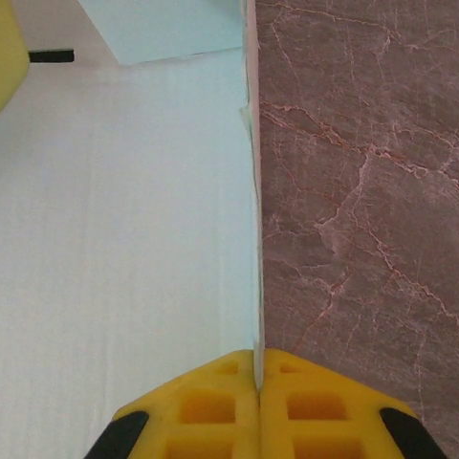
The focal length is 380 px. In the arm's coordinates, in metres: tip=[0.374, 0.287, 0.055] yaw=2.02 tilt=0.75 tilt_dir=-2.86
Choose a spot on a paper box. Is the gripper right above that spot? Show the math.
Paper box: pixel (106, 209)
Where the gripper would land: (246, 358)
Error right in the image ≈ -0.049 m
Error up in the image ≈ 0.049 m
Image right, in the arm's axes = (cos(yaw), sin(yaw)) = (cos(2.02), sin(2.02)) = (-0.434, 0.901)
Image up, in the arm's axes = (-sin(yaw), cos(yaw)) = (-0.901, -0.434)
Move = error right × image right + error up × image up = -0.049 × (-0.434, 0.901) + 0.049 × (-0.901, -0.434) = (-0.023, -0.065) m
Target = tip + move = (0.374, 0.287) + (-0.023, -0.065) = (0.351, 0.222) m
Distance to move = √((-0.023)² + (-0.065)²) = 0.069 m
Lined up (within 0.02 m)? 0.069 ≥ 0.02, so no
